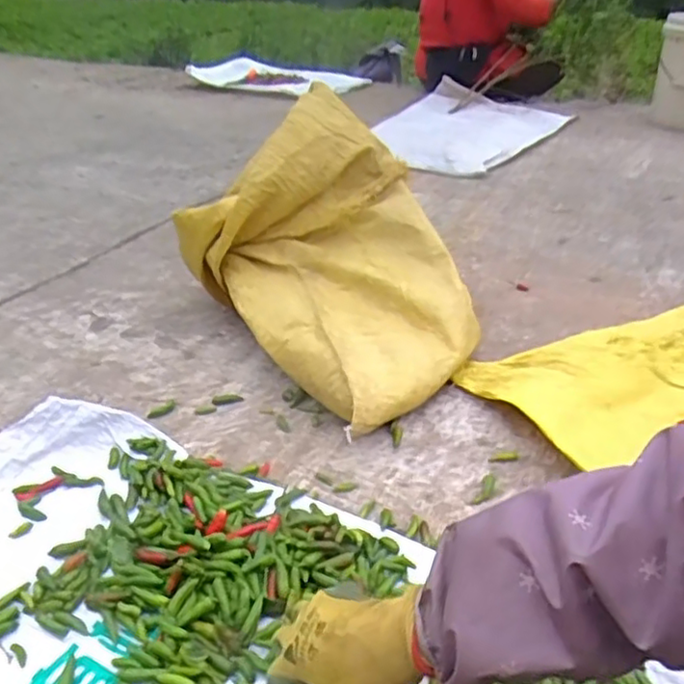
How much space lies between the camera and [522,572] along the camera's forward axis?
1.219 ft

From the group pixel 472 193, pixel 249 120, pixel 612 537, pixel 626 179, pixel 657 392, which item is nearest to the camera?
pixel 612 537

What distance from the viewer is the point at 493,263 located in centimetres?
124.4

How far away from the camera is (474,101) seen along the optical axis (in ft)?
7.316

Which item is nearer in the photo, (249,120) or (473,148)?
(473,148)

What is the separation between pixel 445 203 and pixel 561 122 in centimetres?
92.6

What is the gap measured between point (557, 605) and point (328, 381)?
1.500 feet

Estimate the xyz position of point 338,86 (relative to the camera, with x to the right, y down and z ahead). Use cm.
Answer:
(-1.2, -91.0, 234.7)

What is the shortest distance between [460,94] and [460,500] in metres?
1.861

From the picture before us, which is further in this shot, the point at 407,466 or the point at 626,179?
the point at 626,179

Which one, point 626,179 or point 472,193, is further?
point 626,179

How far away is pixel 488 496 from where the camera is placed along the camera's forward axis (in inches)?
28.17

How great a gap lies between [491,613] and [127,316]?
2.632 feet

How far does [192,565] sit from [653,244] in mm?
1142

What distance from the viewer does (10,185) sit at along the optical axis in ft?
5.165

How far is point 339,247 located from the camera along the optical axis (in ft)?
3.136

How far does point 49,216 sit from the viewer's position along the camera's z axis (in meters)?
1.399

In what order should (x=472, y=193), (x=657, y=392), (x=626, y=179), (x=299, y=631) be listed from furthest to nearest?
(x=626, y=179) → (x=472, y=193) → (x=657, y=392) → (x=299, y=631)

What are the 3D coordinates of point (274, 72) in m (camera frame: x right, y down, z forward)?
(-0.249, -0.989, 2.423)

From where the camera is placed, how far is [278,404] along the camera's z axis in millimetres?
844

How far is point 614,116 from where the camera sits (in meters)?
2.214

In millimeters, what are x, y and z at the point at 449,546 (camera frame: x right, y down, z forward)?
(67, 128, 413)

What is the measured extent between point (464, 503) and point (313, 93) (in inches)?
24.54
